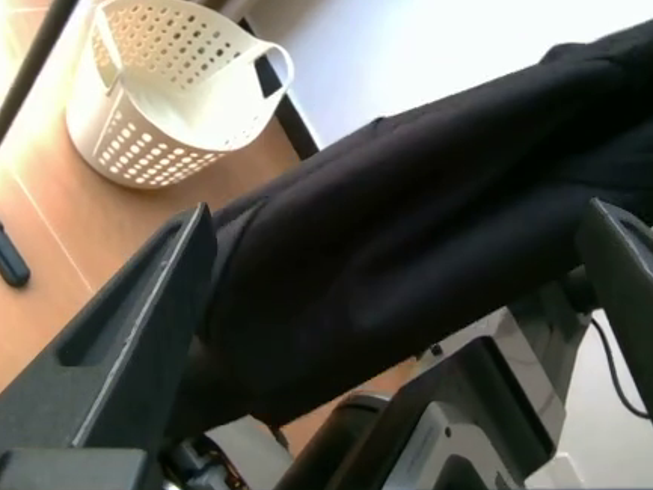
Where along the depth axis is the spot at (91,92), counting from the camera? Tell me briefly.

Seen from the camera, the spot at (91,92) lies at a depth of 39.9 inches.

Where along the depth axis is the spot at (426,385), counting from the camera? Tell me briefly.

Seen from the camera, the spot at (426,385) lies at a depth of 16.5 inches.

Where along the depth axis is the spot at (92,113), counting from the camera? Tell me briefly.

Seen from the camera, the spot at (92,113) lies at a depth of 41.2 inches.

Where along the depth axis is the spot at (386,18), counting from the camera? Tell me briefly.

Seen from the camera, the spot at (386,18) lies at a depth of 49.0 inches.

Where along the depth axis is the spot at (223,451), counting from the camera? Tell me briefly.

Seen from the camera, the spot at (223,451) lies at a depth of 36.6 inches.

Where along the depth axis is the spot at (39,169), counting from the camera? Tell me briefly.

Seen from the camera, the spot at (39,169) lies at a depth of 43.8 inches.

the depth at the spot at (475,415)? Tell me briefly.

The distance between the lens and the spot at (475,415) is 17.0 inches.

